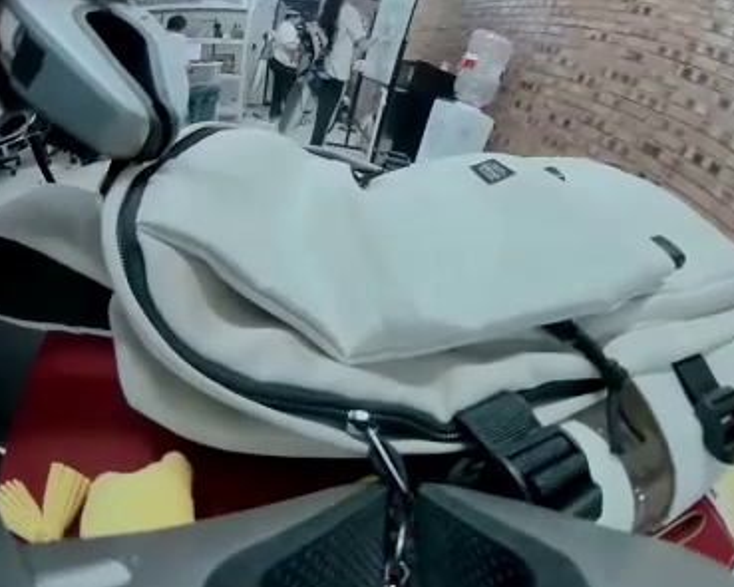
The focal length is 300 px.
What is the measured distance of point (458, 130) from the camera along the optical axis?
1.61m

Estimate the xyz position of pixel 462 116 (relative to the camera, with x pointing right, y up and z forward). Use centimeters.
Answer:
(51.1, 101.7, 155.8)

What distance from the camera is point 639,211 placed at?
185 millimetres

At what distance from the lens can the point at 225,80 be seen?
3178mm

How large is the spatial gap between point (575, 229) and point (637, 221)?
0.07m

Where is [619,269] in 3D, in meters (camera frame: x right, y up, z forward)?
(0.130, 0.017, 0.126)

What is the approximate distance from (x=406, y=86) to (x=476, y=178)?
7.109ft

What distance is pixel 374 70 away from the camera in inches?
80.79

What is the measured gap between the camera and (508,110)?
63.22 inches

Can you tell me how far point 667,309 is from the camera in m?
0.11

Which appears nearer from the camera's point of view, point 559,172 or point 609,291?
point 609,291

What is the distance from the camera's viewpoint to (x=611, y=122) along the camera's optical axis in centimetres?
98.6

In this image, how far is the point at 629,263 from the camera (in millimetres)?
131

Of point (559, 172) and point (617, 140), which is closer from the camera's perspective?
point (559, 172)

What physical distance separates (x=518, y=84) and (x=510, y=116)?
0.668 ft

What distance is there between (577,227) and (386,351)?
15.0cm
